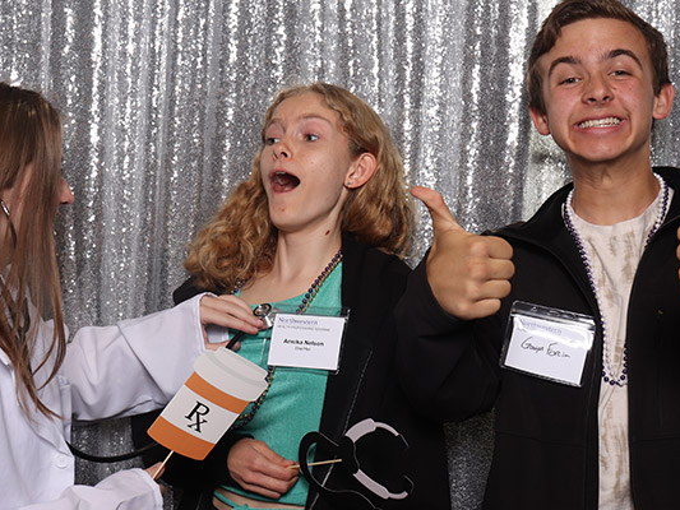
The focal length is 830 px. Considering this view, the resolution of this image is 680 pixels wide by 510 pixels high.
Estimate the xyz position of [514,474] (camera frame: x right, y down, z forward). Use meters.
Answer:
(0.31, 0.39, 1.46)

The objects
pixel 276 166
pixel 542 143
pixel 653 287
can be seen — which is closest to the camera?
pixel 653 287

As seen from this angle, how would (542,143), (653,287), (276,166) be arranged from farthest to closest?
(542,143) → (276,166) → (653,287)

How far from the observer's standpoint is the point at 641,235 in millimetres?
1555

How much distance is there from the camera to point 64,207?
208 centimetres

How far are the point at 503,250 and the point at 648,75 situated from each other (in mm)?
568

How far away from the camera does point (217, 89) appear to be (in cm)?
210

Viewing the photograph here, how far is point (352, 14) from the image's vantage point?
2098 mm

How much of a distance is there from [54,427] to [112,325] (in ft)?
1.64

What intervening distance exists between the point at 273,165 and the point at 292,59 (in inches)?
17.9

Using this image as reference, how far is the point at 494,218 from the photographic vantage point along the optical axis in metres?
2.07

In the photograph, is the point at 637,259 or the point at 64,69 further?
the point at 64,69

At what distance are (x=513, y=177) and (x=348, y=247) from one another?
0.53 metres

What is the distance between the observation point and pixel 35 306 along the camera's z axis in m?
1.47

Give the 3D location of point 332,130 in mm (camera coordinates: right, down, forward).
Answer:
(-17, -270, 1794)

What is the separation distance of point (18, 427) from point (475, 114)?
1301 mm

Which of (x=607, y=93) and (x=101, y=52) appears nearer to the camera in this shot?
(x=607, y=93)

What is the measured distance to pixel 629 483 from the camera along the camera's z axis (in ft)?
4.66

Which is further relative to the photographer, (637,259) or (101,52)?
(101,52)

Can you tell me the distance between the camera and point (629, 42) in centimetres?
163

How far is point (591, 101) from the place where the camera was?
5.10 ft

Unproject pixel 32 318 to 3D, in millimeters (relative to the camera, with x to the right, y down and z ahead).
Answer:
(-557, 114, 1477)

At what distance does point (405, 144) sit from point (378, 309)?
0.57 meters
